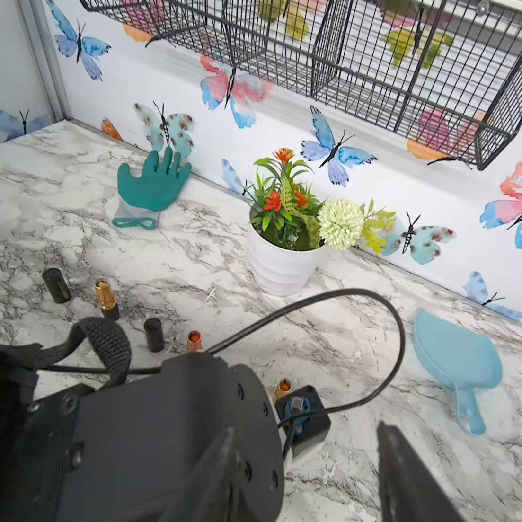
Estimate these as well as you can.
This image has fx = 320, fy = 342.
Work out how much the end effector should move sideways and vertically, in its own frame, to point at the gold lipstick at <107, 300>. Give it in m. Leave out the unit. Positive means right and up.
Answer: (-0.246, -0.127)
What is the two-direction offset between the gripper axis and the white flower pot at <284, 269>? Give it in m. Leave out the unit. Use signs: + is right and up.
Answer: (-0.026, -0.119)
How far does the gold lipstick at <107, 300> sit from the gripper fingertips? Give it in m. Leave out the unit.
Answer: 0.390
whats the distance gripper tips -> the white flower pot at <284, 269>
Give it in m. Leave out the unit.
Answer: 0.363
